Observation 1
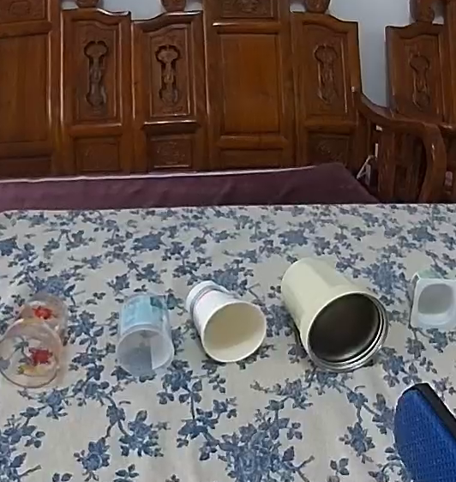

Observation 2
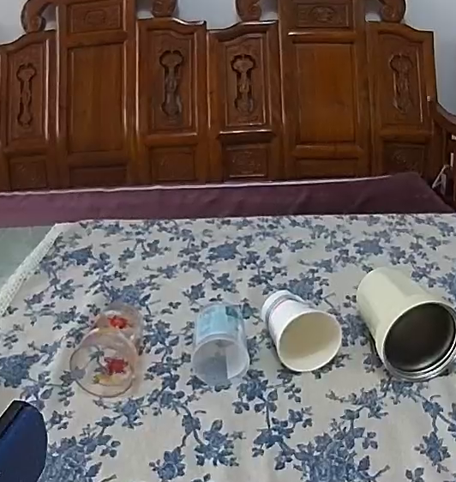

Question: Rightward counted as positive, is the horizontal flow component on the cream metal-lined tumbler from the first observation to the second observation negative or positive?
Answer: positive

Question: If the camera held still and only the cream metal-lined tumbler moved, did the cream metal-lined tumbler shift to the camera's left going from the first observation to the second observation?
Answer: no

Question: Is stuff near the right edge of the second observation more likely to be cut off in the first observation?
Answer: no

